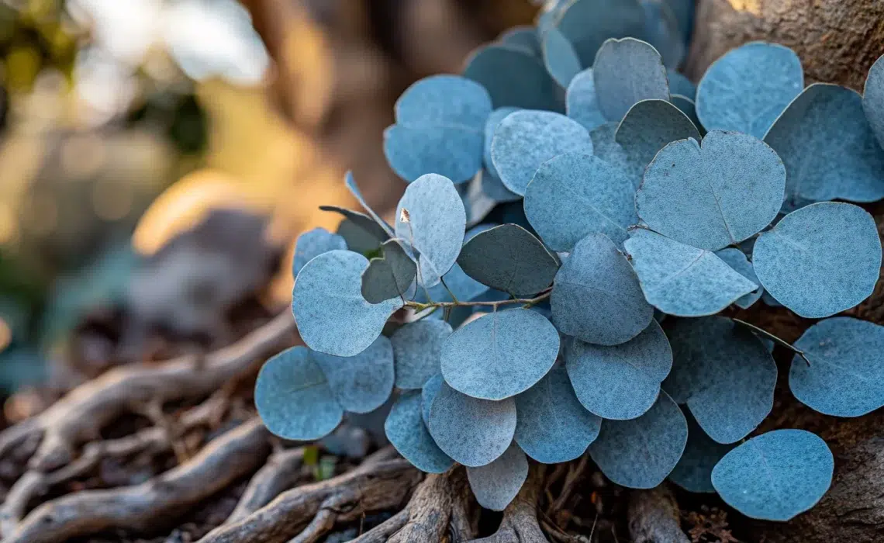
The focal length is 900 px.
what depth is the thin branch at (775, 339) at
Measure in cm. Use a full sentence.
The camera sees the thin branch at (775, 339) at a depth of 34.3 centimeters.
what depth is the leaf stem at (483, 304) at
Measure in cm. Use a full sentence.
The camera sees the leaf stem at (483, 304) at a depth of 34.8 centimeters.
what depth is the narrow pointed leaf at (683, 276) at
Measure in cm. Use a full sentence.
The camera sees the narrow pointed leaf at (683, 276) at a depth of 30.7 centimeters.
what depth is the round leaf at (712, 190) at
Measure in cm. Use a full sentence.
The camera sees the round leaf at (712, 190) at a depth of 32.7 centimeters.
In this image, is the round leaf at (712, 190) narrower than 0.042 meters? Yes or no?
no
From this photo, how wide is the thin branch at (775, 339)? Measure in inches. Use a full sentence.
The span of the thin branch at (775, 339) from edge to edge is 0.1 inches.
